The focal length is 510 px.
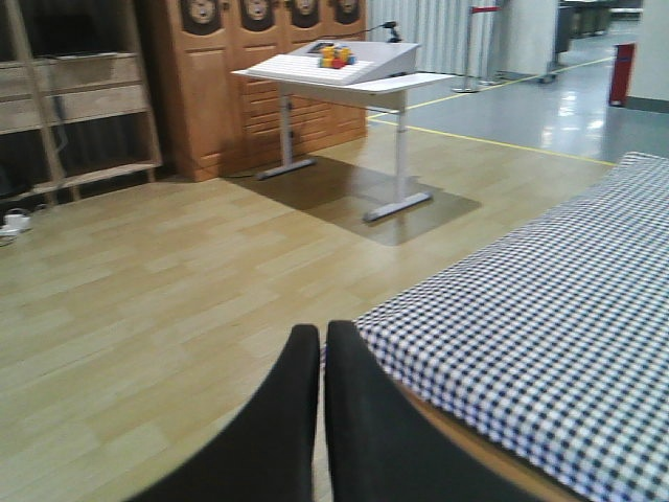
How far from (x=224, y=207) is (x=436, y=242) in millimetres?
1200

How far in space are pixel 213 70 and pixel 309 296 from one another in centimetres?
181.0

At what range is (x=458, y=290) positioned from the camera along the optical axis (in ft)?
3.252

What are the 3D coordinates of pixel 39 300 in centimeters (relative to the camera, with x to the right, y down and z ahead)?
(-110.8, 27.3, 206.1)

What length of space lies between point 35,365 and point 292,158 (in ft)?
7.568

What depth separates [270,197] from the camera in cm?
302.6

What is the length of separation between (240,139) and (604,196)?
8.148 feet

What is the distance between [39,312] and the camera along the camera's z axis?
197.7cm

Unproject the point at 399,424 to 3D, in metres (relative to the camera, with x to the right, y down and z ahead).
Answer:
(0.012, 0.029, 0.077)

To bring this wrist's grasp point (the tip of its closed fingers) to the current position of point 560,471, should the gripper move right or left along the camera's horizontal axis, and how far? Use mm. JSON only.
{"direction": "right", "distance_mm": 319}

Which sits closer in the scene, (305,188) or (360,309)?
(360,309)

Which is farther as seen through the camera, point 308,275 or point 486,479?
point 308,275

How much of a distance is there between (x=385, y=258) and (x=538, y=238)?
3.673 ft

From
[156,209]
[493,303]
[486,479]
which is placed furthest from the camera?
[156,209]

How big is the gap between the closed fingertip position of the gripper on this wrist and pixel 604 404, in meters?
0.729

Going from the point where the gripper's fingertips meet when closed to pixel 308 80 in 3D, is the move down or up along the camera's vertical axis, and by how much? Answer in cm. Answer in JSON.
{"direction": "up", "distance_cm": 78.4}

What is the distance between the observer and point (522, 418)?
29.03 inches

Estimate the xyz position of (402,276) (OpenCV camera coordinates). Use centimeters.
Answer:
(33.3, 18.7, 211.6)

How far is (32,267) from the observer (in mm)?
2331

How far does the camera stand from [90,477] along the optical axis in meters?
1.279

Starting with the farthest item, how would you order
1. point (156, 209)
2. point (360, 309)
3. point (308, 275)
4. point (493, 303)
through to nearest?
point (156, 209) → point (308, 275) → point (360, 309) → point (493, 303)

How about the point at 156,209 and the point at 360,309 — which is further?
the point at 156,209

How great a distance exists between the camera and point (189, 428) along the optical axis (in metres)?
1.412

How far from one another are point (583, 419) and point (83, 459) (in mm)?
1189

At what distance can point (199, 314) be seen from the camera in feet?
6.307

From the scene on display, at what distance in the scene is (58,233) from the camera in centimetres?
265.0

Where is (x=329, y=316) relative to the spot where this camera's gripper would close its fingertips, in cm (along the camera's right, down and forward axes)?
(3.0, 27.9, 175.7)
